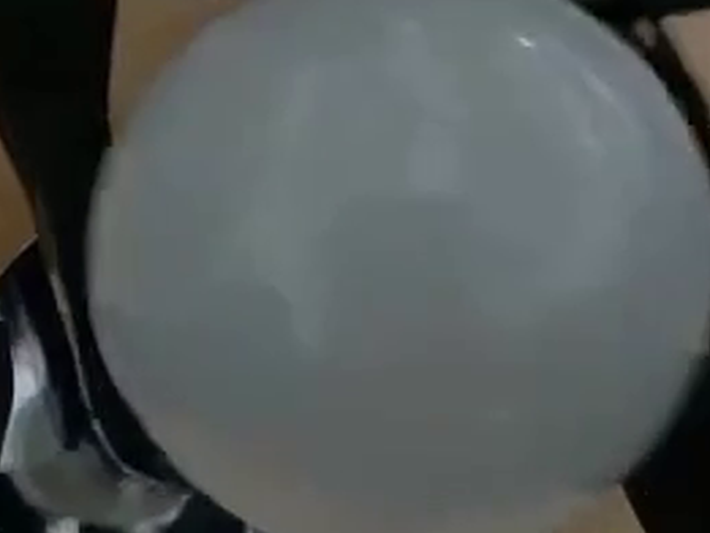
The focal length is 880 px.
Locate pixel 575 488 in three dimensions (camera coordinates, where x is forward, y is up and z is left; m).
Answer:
(0.093, -0.021, -0.021)

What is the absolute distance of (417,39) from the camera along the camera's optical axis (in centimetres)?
8.7

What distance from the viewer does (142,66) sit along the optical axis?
0.22 m

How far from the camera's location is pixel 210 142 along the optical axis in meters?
0.09

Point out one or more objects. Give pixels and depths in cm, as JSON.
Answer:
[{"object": "bulb", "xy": [401, 267], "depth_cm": 8.5}]

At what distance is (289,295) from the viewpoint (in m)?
0.09

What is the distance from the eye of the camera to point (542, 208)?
8.5 centimetres

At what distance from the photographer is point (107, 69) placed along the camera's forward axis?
13.5 cm

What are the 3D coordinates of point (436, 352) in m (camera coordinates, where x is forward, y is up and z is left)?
(0.085, -0.008, -0.007)

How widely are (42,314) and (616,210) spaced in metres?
0.15

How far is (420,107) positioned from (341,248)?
0.051 feet

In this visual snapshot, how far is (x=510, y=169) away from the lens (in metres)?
0.09

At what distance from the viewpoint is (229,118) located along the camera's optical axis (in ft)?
0.28

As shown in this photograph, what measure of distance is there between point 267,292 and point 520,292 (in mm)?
23

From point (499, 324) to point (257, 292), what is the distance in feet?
0.07
